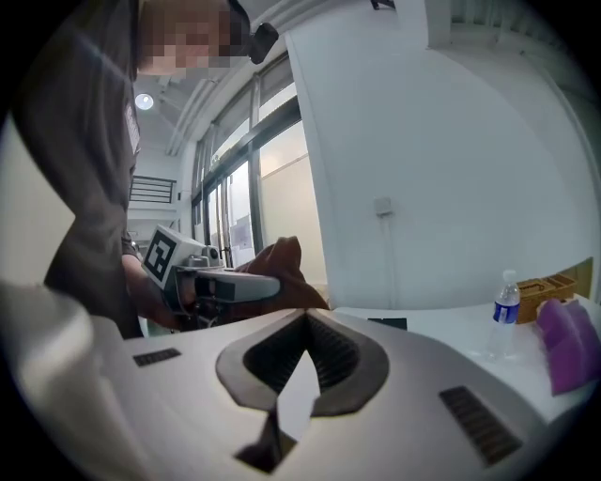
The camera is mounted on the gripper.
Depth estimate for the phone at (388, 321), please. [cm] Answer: 34.2 centimetres from the camera.
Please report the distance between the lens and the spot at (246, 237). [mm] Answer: Approximately 1733 millimetres.
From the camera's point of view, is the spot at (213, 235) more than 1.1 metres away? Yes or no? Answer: yes
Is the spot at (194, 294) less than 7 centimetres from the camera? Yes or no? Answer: no
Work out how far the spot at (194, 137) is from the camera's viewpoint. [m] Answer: Roughly 2.961 metres from the viewpoint.
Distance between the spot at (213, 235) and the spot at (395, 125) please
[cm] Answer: I'd say 274.7 centimetres.
